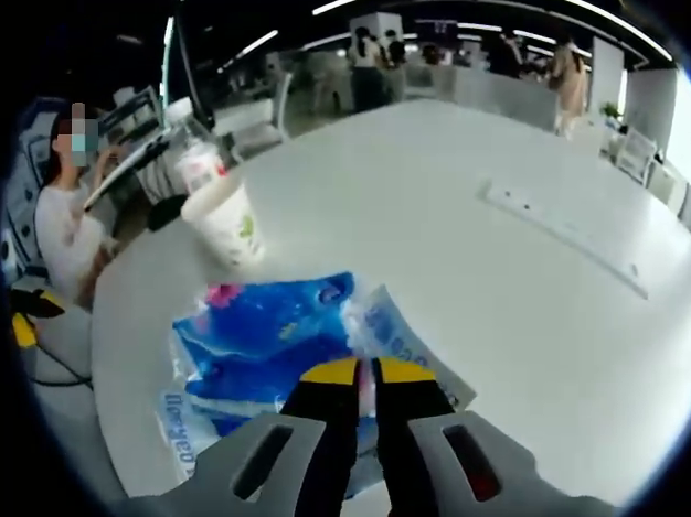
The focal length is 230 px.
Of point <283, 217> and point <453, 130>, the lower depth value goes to point <283, 217>.
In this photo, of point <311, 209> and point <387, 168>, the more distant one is point <387, 168>.
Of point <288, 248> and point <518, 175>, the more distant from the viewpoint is point <518, 175>.
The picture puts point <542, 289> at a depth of 15.1 cm.
